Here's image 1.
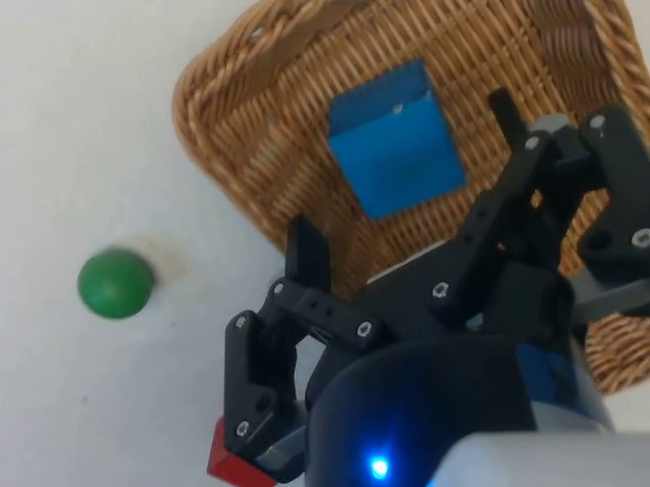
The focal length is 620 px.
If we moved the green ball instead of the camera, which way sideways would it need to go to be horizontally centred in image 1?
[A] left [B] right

B

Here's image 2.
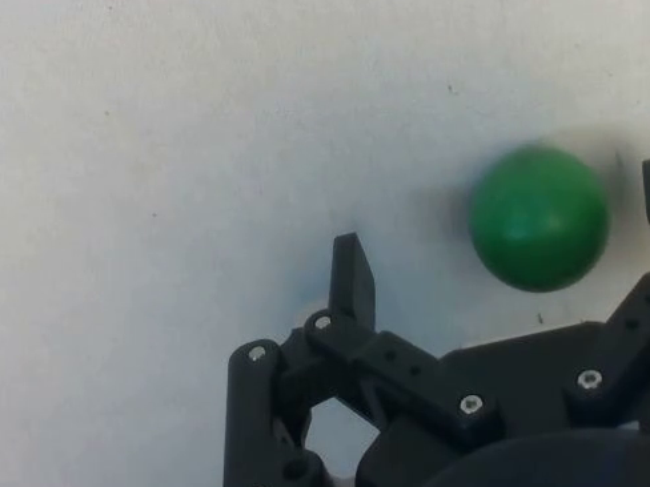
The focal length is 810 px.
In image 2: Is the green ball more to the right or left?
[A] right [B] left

A

